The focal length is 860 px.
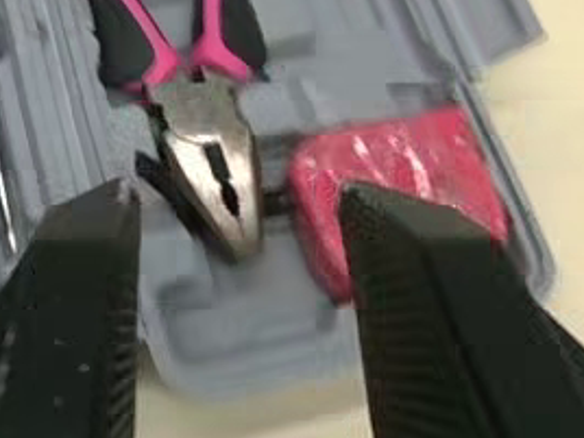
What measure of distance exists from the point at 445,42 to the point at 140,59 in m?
0.098

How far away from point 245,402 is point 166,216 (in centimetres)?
5.2

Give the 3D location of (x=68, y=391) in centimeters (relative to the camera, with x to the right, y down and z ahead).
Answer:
(-1.7, 1.3, 6.2)

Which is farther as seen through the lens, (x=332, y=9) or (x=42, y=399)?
(x=332, y=9)

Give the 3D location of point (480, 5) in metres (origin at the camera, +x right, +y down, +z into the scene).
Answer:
(0.059, -0.067, 0.273)

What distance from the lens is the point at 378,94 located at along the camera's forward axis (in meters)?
0.263

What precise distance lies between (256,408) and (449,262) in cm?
15.8

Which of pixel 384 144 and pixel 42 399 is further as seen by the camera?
pixel 384 144

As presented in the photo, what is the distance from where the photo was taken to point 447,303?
0.239 ft

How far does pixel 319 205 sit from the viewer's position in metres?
0.234

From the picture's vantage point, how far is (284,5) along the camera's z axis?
0.846 feet

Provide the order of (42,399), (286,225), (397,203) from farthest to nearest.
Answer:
(286,225)
(397,203)
(42,399)

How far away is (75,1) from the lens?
235mm

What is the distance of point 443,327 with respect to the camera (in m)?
0.072

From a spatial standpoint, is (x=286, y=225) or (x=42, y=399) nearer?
(x=42, y=399)

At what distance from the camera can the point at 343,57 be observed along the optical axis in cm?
26.7

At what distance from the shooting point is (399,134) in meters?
0.248

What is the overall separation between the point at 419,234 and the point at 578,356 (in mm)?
17

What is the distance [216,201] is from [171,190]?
0.013 m

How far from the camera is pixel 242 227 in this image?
22.5cm

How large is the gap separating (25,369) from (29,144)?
0.166m

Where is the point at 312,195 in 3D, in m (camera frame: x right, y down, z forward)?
(0.005, -0.007, 0.235)

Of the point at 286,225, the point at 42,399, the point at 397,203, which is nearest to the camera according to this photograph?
the point at 42,399
